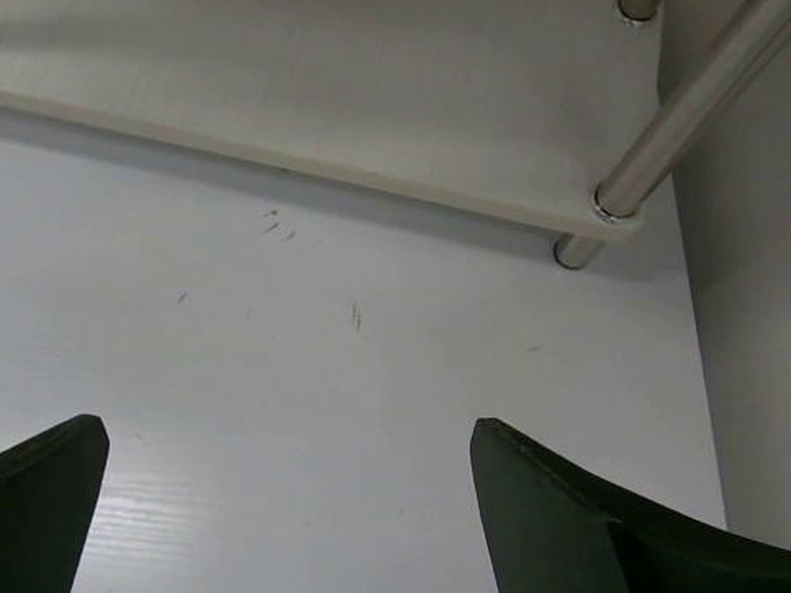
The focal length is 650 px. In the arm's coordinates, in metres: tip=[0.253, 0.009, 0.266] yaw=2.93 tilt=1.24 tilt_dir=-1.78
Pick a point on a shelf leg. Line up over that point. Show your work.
Shelf leg: pixel (752, 36)
Where the gripper would land: (302, 533)
Error right in the image: about 0.179 m
Error up in the image: about 0.172 m
Image right, in the arm's axes = (cos(yaw), sin(yaw)) = (cos(2.93), sin(2.93)) = (-0.978, 0.210)
Image up, in the arm's axes = (-sin(yaw), cos(yaw)) = (-0.210, -0.978)
Move = error right * image right + error up * image up = 0.179 * (-0.978, 0.210) + 0.172 * (-0.210, -0.978) = (-0.211, -0.131) m
Goal = tip + move = (0.253, 0.009) + (-0.211, -0.131) = (0.042, -0.122) m
Distance to move = sqrt((-0.211)^2 + (-0.131)^2) = 0.248 m
Lined up to begin with (within 0.02 m)? 0.248 >= 0.02, so no
